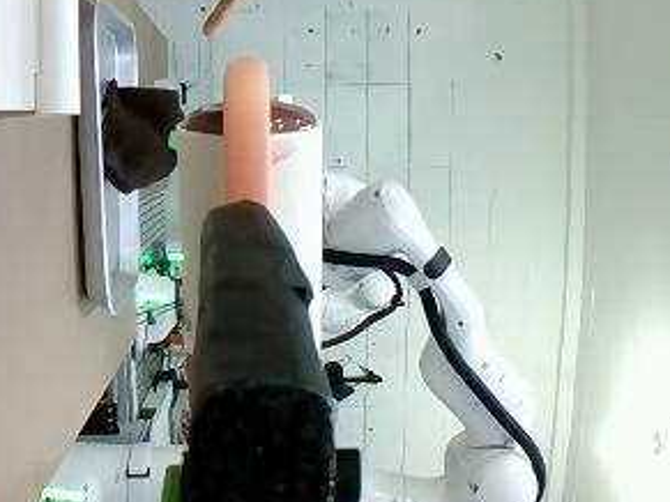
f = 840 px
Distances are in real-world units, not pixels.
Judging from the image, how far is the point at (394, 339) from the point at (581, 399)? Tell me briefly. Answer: About 0.97 m.
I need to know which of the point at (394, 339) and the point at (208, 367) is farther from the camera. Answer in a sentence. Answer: I think the point at (394, 339).
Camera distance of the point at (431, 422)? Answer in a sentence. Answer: It's about 3.97 m away.
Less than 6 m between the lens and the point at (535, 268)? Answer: yes
